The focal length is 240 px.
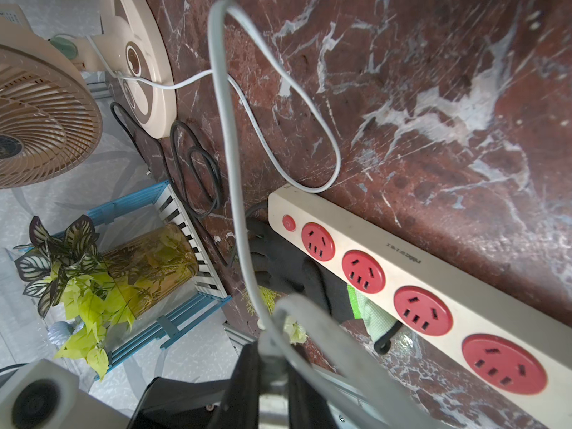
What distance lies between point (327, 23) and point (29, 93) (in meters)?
0.332

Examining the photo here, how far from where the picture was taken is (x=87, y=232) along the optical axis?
0.472 meters

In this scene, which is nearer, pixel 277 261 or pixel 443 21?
pixel 443 21

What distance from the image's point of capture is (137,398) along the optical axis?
0.589m

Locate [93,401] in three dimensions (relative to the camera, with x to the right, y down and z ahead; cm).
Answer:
(-12.0, 10.8, 14.1)

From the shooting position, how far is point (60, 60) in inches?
10.58

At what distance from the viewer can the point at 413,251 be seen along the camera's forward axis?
18.4 centimetres

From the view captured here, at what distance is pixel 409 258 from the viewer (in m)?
0.179

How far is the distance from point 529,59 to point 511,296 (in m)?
0.124

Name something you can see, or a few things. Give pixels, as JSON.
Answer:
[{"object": "white cable", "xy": [233, 167]}]

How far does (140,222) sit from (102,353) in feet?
1.057

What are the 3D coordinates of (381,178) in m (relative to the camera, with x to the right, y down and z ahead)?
(0.071, -0.025, 0.187)

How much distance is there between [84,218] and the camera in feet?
1.511

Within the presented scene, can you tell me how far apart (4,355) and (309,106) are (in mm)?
753

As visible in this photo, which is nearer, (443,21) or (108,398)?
(443,21)

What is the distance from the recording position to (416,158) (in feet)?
0.541

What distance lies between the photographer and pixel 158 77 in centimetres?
33.3

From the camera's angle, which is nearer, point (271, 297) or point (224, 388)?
point (224, 388)
